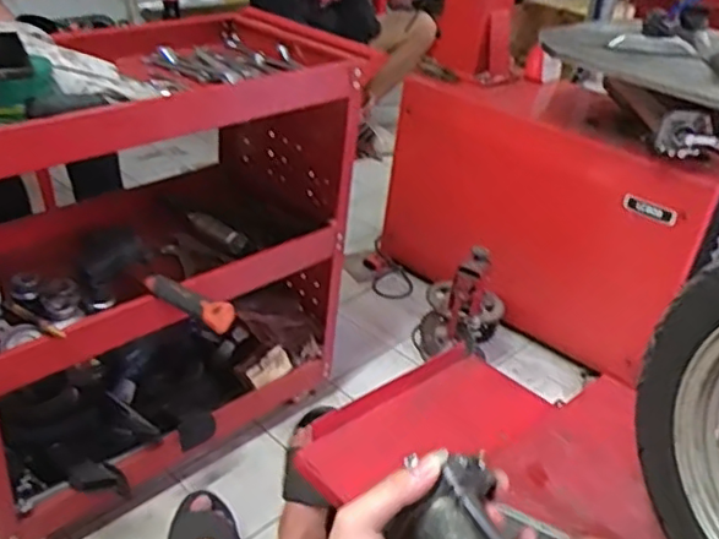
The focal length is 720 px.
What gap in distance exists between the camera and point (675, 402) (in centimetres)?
78.4

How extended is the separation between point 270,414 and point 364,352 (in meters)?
0.29

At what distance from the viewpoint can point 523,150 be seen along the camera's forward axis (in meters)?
1.79

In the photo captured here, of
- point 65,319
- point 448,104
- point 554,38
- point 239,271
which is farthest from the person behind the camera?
point 448,104

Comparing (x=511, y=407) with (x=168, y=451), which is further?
(x=168, y=451)

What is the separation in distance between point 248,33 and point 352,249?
0.85 metres

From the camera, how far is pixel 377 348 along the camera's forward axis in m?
1.62

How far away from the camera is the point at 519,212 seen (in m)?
1.84

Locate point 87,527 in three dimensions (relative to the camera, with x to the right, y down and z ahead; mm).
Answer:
(-455, 431, 1182)

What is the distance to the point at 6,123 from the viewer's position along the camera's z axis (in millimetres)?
827

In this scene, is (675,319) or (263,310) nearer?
(675,319)

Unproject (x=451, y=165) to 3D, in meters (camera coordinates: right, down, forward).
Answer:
(0.234, -0.266, 1.849)

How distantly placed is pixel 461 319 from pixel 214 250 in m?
0.56

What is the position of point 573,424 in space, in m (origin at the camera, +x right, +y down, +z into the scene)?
(0.300, 0.218, 1.024)

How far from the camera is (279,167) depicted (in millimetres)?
1395

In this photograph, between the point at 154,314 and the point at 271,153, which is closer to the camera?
the point at 154,314

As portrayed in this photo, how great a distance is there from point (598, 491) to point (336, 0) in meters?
2.00

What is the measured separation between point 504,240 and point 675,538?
3.745 ft

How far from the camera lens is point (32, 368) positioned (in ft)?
3.04

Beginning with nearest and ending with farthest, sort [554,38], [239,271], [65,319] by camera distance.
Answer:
[65,319] → [239,271] → [554,38]

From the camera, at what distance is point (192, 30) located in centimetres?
126.0

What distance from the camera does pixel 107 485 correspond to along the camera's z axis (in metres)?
1.04

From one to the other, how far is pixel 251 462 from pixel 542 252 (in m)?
0.92
